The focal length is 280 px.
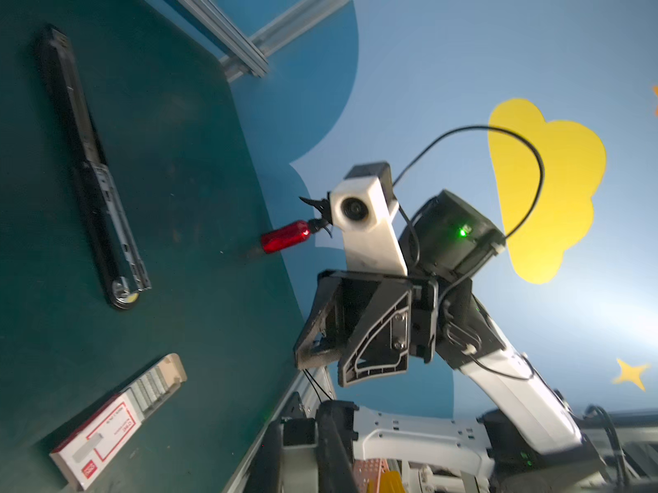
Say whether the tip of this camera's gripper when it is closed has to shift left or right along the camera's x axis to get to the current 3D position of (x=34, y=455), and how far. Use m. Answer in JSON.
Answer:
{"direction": "left", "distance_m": 0.219}

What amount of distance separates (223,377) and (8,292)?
264 mm

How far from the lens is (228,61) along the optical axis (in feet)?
2.13

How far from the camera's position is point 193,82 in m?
0.52

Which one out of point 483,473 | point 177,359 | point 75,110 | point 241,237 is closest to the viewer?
point 75,110

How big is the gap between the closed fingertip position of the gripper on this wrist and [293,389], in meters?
0.52

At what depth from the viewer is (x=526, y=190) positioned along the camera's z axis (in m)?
0.60

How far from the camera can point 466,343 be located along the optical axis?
28.3 cm

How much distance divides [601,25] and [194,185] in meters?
0.73

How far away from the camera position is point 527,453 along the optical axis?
0.37m

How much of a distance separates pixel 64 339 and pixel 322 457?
0.929 ft

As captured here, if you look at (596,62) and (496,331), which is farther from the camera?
(596,62)

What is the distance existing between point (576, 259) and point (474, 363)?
46.4 centimetres

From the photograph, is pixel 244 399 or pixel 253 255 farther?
pixel 253 255

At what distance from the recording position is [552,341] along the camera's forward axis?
0.63 meters

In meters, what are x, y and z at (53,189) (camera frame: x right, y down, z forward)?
(-0.272, -0.053, 0.247)

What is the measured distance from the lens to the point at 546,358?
0.63 m

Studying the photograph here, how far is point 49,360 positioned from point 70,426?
0.187ft

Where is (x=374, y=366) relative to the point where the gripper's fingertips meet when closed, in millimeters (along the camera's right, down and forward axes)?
(42, 24, 107)

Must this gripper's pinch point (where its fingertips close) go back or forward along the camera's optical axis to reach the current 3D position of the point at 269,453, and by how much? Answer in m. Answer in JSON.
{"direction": "back", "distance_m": 0.019}

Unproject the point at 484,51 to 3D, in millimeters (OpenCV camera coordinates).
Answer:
(288, -342, 584)

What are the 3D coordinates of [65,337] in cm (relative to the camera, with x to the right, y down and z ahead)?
(-24.1, 7.7, 22.2)

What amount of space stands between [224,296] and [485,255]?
0.36 m

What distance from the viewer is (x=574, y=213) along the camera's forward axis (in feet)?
1.95

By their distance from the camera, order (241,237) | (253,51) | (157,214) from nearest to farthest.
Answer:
(157,214) < (241,237) < (253,51)

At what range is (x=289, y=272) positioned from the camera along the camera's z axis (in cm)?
70.2

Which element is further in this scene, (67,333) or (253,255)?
(253,255)
